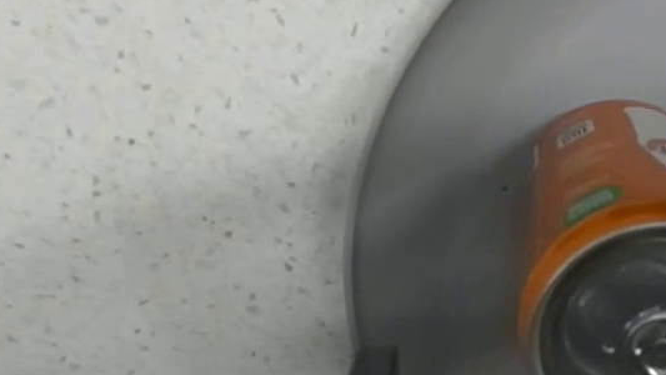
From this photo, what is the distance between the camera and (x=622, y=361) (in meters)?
0.17

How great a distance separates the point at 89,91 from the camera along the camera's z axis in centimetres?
28.6

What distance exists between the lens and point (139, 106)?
0.29 metres

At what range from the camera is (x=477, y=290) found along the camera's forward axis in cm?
28.4

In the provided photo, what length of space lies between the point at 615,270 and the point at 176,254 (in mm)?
166

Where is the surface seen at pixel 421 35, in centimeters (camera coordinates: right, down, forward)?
(2.4, -4.0, 24.8)

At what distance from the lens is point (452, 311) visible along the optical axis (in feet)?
0.94

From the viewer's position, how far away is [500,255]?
0.917 ft

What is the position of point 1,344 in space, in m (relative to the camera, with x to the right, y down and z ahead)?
(-0.108, 0.053, 0.320)

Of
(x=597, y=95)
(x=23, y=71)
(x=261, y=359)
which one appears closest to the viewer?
(x=597, y=95)

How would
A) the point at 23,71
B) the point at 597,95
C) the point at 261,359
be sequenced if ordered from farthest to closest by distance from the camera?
the point at 261,359 → the point at 23,71 → the point at 597,95

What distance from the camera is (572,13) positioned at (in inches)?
9.96

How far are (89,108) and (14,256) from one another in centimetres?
5.8

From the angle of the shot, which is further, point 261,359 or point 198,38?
point 261,359

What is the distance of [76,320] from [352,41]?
0.13 m

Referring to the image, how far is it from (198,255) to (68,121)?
0.06 m

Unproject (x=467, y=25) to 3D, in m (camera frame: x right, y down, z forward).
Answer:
(0.038, -0.044, 0.254)

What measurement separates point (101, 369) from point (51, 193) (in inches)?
2.47

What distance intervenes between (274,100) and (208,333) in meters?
0.08

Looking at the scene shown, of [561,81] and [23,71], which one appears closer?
[561,81]

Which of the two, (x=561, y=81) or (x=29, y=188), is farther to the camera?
(x=29, y=188)

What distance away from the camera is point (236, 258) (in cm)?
29.7

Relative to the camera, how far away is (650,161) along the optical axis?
0.19 metres
